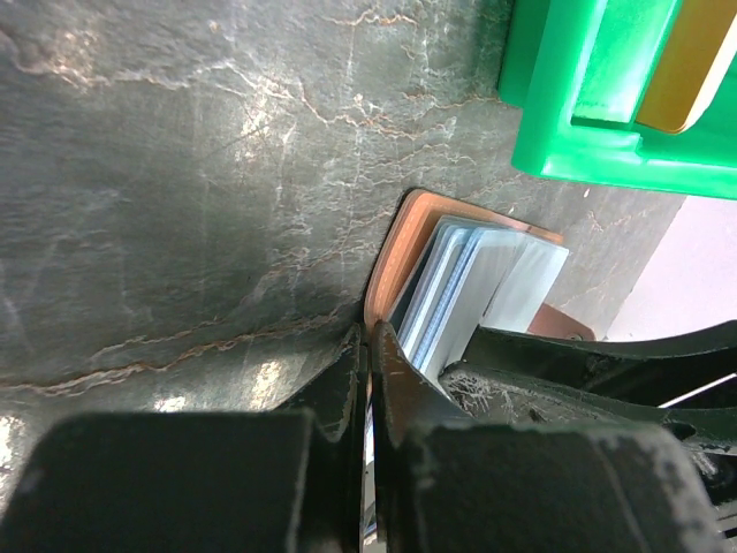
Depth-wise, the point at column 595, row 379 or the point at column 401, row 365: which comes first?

It looks like the point at column 401, row 365 is nearer.

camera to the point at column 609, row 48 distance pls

Approximately 102mm.

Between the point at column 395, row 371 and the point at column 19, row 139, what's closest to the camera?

Closer: the point at column 19, row 139

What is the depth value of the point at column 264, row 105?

87mm.

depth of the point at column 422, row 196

Roughly 138mm from the viewpoint.

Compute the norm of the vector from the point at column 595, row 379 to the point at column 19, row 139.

Just about 206mm.

